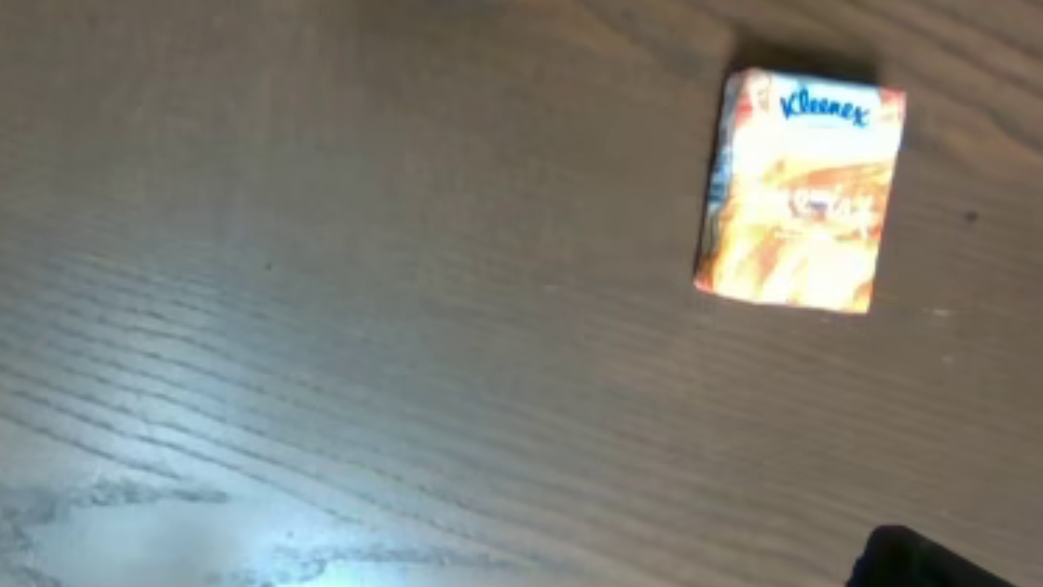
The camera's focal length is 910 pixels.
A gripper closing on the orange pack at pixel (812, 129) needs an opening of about 5.7 cm.
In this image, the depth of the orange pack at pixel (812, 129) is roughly 29.2 cm.
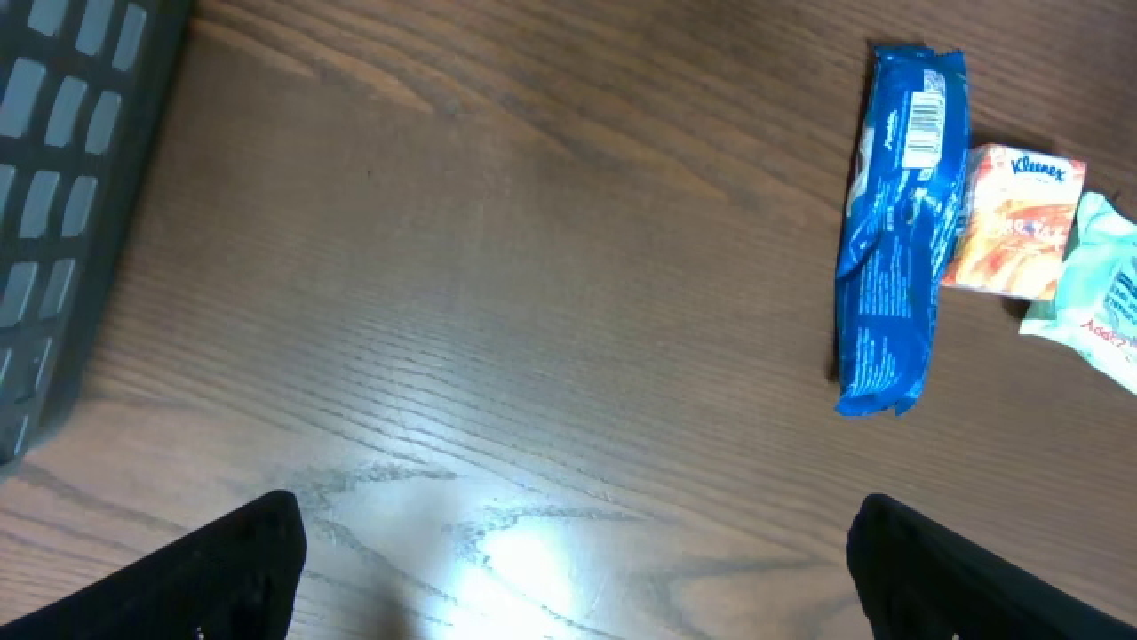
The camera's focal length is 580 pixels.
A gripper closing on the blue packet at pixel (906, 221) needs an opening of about 5.5 cm.
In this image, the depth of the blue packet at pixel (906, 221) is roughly 29.6 cm.
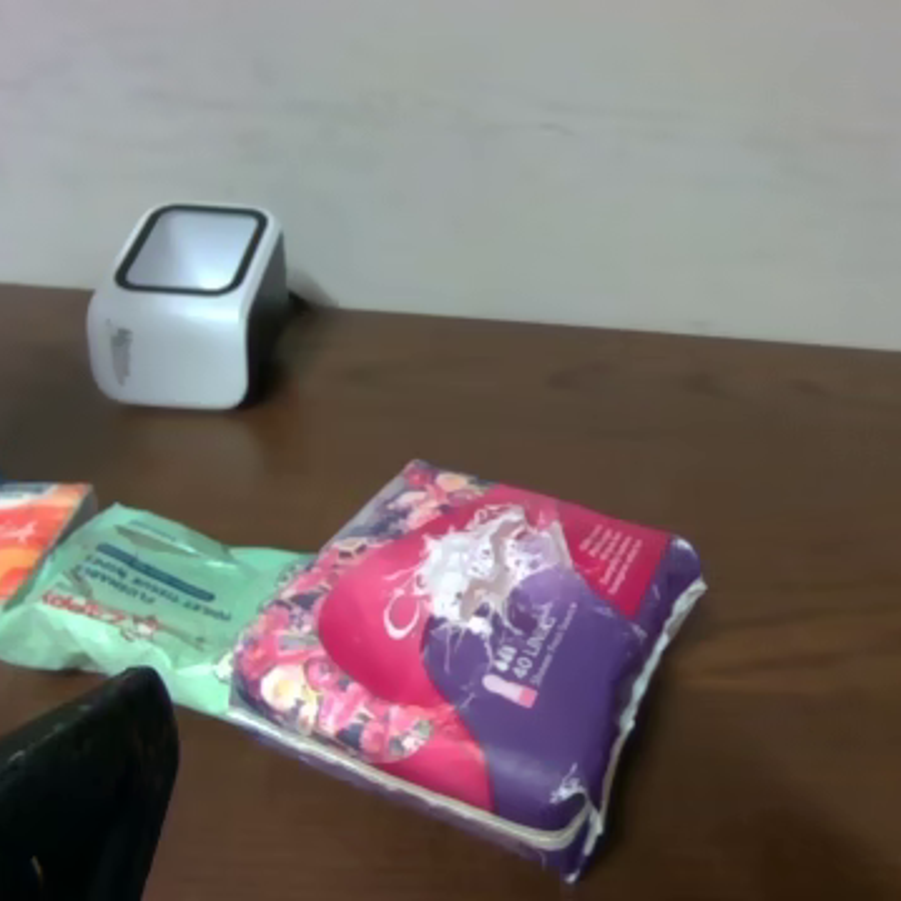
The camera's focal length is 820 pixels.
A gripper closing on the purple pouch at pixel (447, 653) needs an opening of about 11.9 cm.
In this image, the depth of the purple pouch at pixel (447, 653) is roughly 24.6 cm.
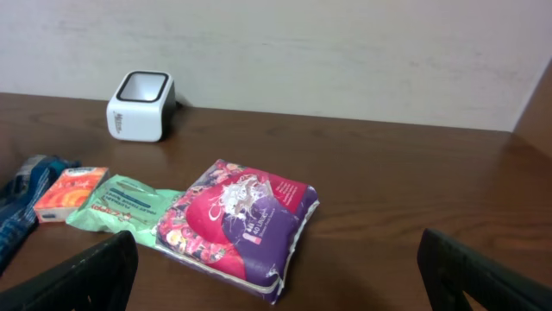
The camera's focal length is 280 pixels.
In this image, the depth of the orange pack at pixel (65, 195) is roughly 30.3 cm.
